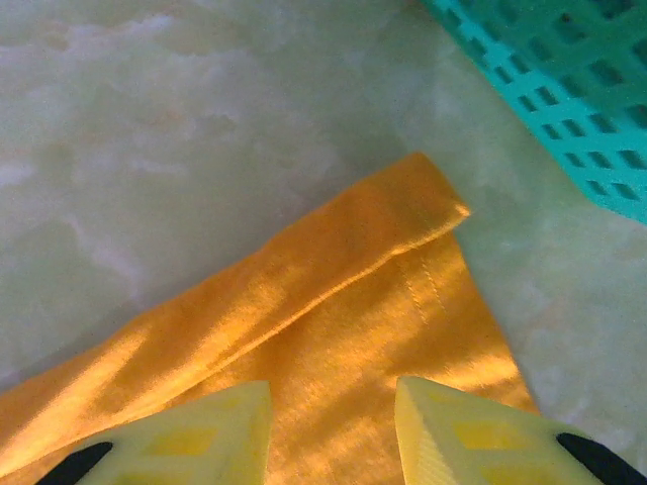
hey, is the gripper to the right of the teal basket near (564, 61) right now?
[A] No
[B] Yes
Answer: A
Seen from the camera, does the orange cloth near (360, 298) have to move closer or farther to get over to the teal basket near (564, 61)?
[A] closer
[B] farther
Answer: A
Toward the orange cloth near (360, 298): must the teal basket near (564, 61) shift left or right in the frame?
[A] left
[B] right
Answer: A
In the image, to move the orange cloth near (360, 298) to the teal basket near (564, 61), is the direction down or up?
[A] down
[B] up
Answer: B
